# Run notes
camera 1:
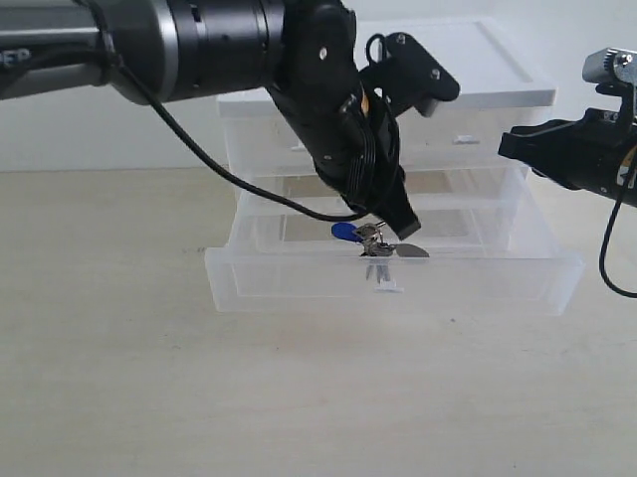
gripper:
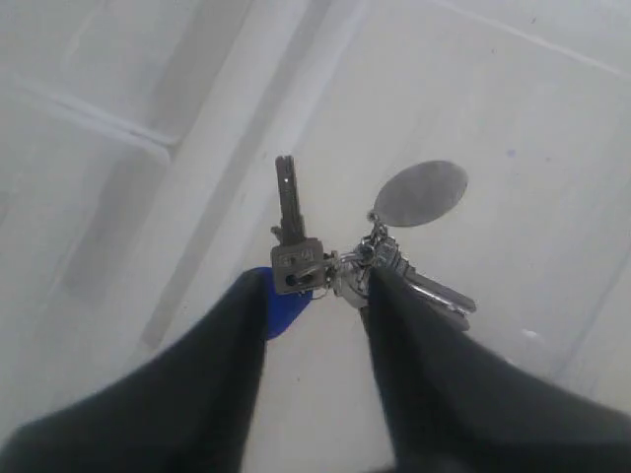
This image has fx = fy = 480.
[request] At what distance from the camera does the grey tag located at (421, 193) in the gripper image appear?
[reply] Depth: 28.1 centimeters.
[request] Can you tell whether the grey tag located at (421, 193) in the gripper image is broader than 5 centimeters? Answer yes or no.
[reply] No
